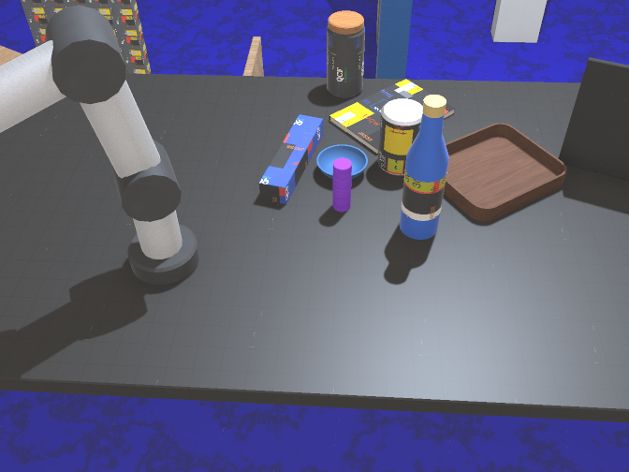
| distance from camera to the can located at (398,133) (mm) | 1078 |
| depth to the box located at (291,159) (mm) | 1120 |
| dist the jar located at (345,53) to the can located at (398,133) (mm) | 247 |
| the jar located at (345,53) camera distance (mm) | 1238 |
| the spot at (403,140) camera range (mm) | 1086 |
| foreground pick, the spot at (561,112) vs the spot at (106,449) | spot at (561,112) |
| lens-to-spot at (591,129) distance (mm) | 1084 |
